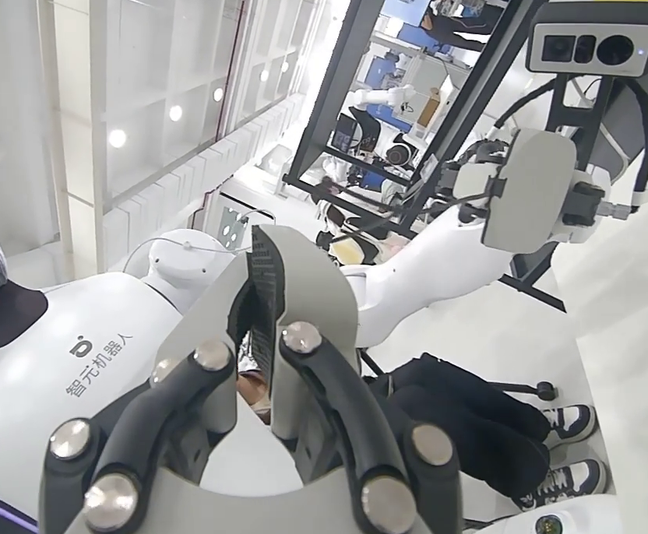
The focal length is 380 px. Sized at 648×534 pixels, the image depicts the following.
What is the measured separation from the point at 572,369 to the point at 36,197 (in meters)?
3.82

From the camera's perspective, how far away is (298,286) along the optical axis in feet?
0.31

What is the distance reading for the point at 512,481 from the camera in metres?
0.99

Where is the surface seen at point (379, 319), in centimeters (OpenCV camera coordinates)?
(7.1, 7.1, 52.0)

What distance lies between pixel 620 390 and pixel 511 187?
30.0 centimetres

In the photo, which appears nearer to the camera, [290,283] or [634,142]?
[290,283]

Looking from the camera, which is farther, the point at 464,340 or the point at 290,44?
the point at 290,44

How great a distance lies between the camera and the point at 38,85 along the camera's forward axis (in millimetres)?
2442

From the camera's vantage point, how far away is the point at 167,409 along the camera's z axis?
73 mm

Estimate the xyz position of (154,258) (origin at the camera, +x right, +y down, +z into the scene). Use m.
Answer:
(-0.254, -0.008, 0.539)

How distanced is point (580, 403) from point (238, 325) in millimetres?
1282

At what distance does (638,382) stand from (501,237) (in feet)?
0.90

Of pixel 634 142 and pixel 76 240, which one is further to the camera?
pixel 76 240

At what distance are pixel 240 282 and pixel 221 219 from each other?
5.95 meters

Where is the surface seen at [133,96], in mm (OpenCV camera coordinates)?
(-1902, -1685, 3372)

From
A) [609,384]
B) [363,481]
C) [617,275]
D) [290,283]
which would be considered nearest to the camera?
[363,481]

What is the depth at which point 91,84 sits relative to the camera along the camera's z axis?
8.166 feet

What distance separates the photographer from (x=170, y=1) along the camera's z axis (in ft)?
10.37

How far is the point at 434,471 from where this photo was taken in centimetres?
7.3

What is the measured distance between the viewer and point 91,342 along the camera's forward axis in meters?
0.34

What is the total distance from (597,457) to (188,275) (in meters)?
1.04

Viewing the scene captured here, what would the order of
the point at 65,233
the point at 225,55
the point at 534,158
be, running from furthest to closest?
the point at 225,55, the point at 65,233, the point at 534,158

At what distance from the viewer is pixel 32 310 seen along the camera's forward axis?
0.36 m
